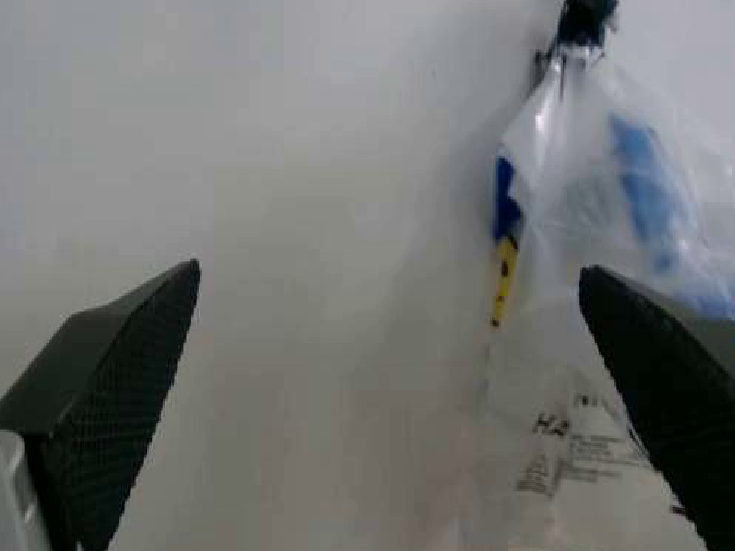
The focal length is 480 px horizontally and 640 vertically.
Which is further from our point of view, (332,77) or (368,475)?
(368,475)

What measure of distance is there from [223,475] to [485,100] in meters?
0.394

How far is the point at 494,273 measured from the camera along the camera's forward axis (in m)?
0.525

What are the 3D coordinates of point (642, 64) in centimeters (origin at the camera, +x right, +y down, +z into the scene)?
(28.4, -16.3, 49.9)

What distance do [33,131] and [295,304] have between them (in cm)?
24.6

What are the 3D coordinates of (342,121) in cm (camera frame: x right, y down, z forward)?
(-2.3, -10.5, 43.5)

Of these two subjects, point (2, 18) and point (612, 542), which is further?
point (612, 542)

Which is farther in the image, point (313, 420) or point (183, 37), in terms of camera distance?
point (313, 420)

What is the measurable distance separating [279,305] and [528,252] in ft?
0.798

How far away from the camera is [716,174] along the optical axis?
0.565m

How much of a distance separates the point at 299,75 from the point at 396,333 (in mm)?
221

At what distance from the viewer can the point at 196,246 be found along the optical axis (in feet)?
1.417

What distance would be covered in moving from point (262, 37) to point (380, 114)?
0.116 metres

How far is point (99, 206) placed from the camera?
400mm

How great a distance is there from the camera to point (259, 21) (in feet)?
1.294

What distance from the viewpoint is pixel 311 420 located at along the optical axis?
0.514 metres

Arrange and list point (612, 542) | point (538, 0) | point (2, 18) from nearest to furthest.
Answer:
1. point (2, 18)
2. point (538, 0)
3. point (612, 542)

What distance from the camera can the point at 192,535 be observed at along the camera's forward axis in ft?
1.687

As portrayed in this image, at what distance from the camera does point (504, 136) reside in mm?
468

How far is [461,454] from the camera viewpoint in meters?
0.583

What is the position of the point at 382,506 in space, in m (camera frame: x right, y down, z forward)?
(0.017, 0.207, 0.573)

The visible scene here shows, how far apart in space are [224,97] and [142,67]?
0.067 meters

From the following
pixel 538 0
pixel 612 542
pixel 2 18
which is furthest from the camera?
pixel 612 542
